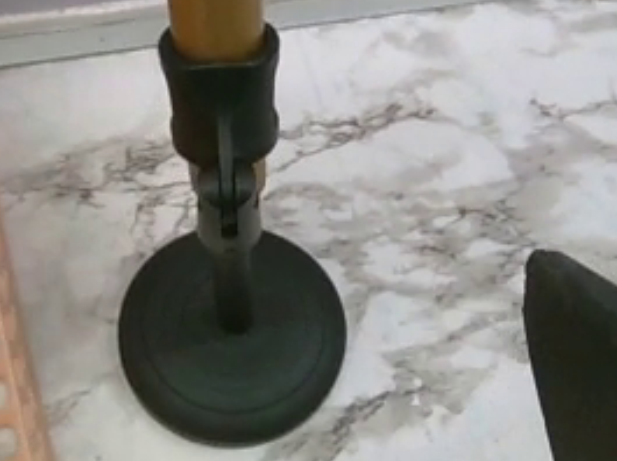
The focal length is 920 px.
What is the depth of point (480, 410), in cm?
45.3
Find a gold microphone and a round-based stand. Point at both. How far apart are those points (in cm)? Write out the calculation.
Gold microphone: at (229, 320), depth ≈ 42.7 cm
Round-based stand: at (224, 389), depth ≈ 43.0 cm
Offset in the image plane ≈ 3.4 cm
Depth offset = 43.0 − 42.7 = 0.3 cm
Straight-line distance = √(offset in the image plane² + depth offset²) = √(3.4² + 0.3²) = 3.4 cm
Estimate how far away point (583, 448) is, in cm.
12.0
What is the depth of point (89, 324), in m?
0.456
